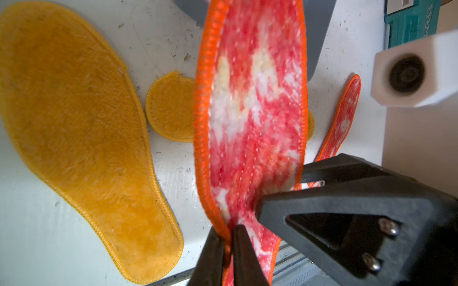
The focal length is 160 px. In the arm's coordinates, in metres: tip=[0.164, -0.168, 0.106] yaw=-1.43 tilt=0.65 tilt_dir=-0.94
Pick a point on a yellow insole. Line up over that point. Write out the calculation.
Yellow insole: pixel (170, 92)
Going straight down, the gripper lands at: (178, 178)
Gap right in the image ~ -0.004 m
Gap up in the image ~ 0.083 m
Image right, in the arm's axes = (cos(yaw), sin(yaw)) = (cos(-1.43), sin(-1.43)) = (0.140, -0.990)
Image up, in the arm's axes = (-sin(yaw), cos(yaw)) = (0.990, 0.140)
Move = gap right * image right + gap up * image up = -0.004 * (0.140, -0.990) + 0.083 * (0.990, 0.140) = (0.082, 0.016) m
New position = tip + move = (0.164, -0.168) + (0.082, 0.016) = (0.246, -0.152) m
Distance to move = sqrt(0.082**2 + 0.016**2) = 0.084 m
Already lined up (within 0.02 m)? 0.084 >= 0.02, so no
